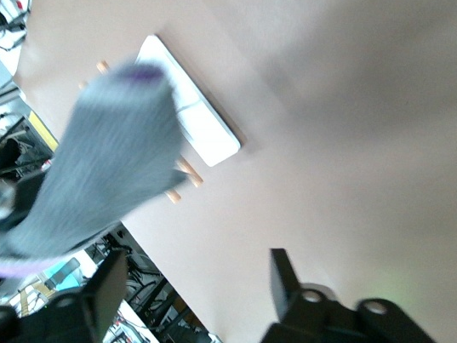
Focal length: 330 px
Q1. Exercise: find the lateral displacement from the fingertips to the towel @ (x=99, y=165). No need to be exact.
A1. 6 cm to the left

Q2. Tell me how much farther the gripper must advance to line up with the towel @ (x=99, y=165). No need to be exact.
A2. About 2 cm

